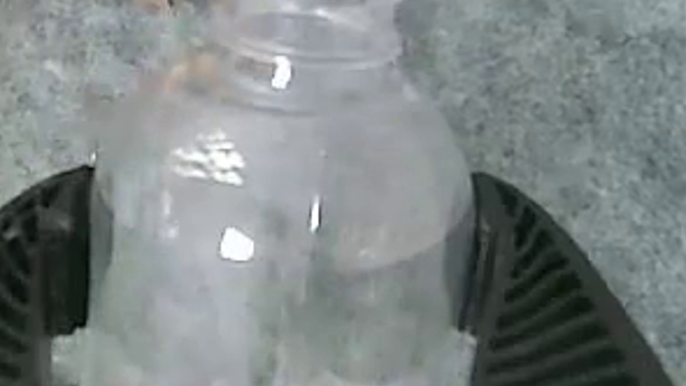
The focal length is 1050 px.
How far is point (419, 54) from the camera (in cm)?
18.4
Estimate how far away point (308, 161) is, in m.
0.119
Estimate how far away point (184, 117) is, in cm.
12.3
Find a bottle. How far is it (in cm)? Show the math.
Position in the image: (277, 356)
Endpoints: (92, 243), (466, 268)
Span in pixels = sqrt((466 - 92)^2 + (268 - 243)^2) = 375 px
Real span: about 4.5 cm
Depth = focal length * real span / span in pixels = 1050 * 4.5 / 375 = 12.6 cm
